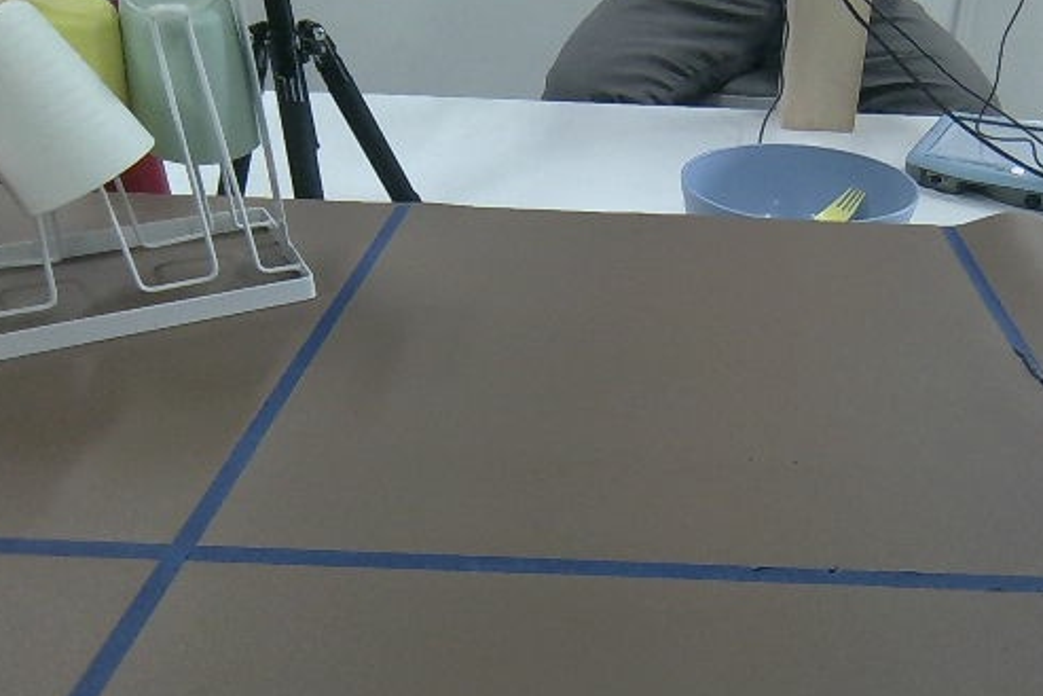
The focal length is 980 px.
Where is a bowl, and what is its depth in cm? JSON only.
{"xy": [758, 180], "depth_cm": 87.5}
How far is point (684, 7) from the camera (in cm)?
145.4
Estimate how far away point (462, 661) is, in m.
0.357
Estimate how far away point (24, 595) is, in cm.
37.6
